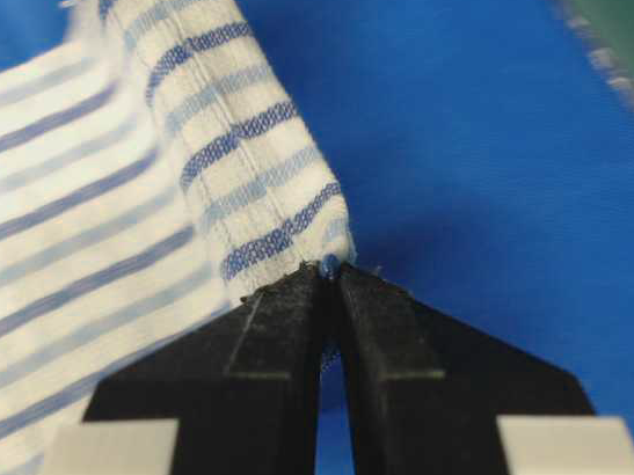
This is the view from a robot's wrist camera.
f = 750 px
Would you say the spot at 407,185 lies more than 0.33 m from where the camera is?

No

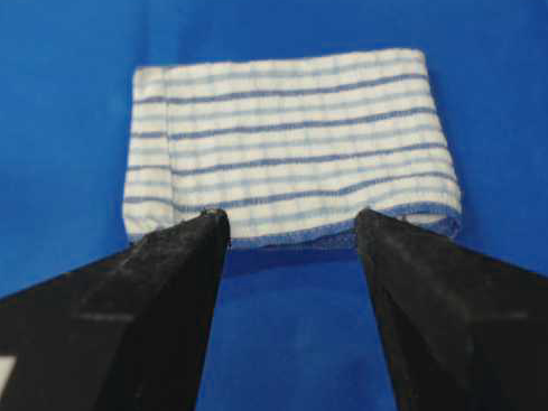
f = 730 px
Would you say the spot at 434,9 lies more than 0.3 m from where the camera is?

Yes

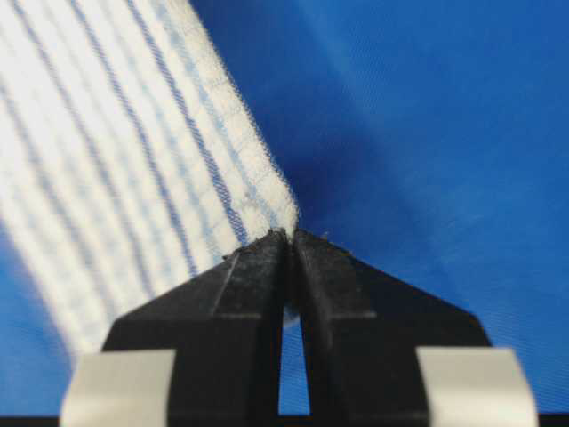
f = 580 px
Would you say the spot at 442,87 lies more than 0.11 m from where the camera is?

Yes

